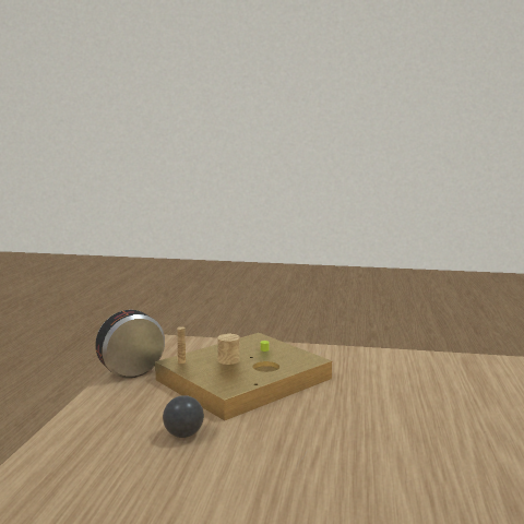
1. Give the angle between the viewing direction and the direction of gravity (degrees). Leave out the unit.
78
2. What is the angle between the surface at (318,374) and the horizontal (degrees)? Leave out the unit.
90
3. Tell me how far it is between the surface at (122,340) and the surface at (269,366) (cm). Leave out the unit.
18.9
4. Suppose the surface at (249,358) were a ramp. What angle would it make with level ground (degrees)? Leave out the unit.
1
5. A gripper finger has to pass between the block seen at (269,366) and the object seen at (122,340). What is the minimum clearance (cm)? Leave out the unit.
1.5
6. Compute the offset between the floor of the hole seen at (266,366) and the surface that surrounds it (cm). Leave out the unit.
0.6
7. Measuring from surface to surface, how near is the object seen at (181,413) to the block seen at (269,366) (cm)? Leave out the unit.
3.0
